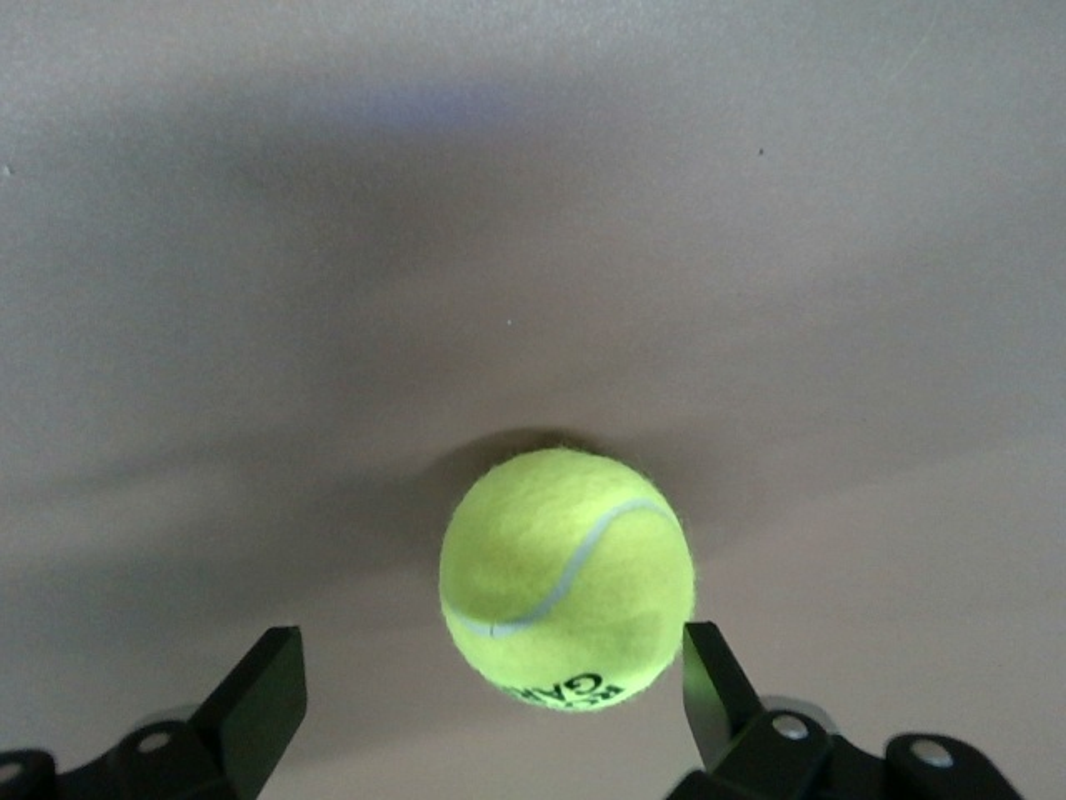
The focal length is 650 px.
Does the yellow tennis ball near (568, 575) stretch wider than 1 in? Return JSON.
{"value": true}

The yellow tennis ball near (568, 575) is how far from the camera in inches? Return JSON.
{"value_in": 5.8}

